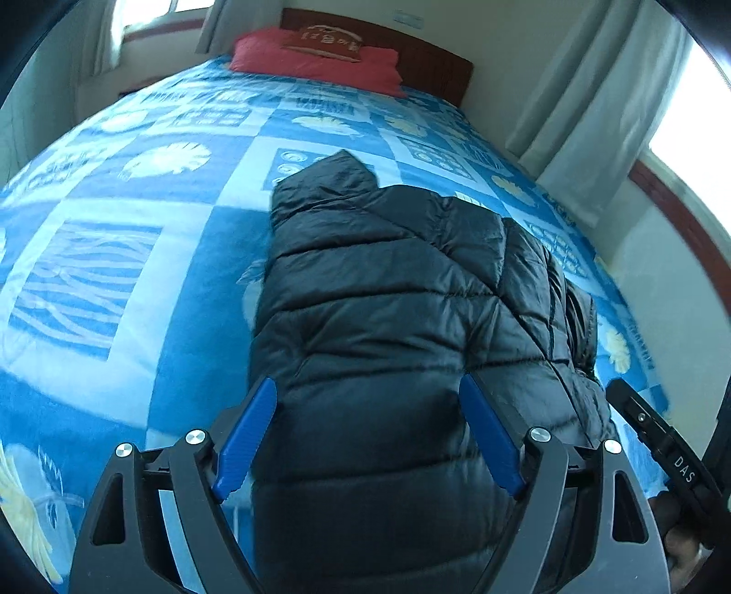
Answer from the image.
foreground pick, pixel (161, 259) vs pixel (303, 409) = pixel (303, 409)
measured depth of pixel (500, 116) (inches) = 37
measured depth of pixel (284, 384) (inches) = 4
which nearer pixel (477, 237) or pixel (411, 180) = pixel (477, 237)
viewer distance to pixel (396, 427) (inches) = 4
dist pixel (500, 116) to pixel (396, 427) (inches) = 54
